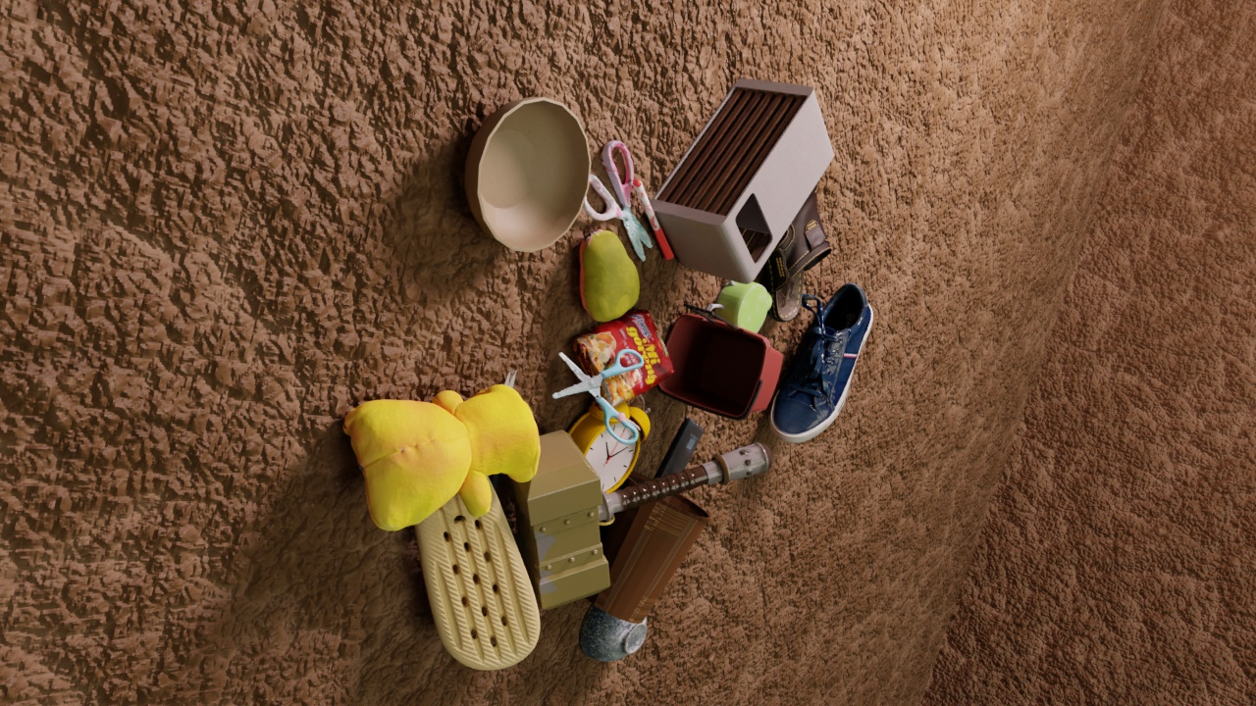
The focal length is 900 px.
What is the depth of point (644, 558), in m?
1.149
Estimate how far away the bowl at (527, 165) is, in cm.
90.3
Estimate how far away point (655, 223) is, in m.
1.099
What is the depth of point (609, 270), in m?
1.024
